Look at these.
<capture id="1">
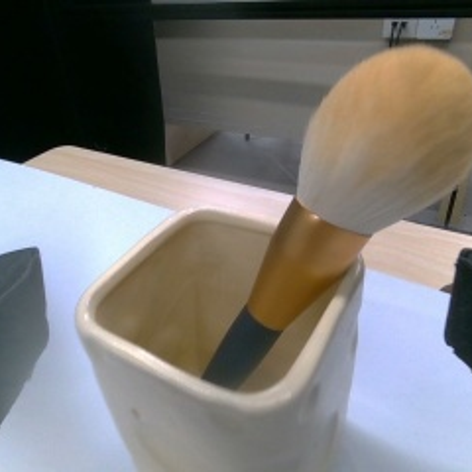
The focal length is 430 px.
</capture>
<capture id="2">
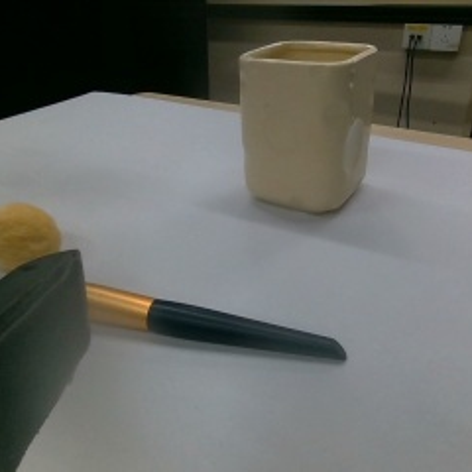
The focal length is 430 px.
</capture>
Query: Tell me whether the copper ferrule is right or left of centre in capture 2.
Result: Left
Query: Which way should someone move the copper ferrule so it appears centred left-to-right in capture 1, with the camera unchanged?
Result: Left
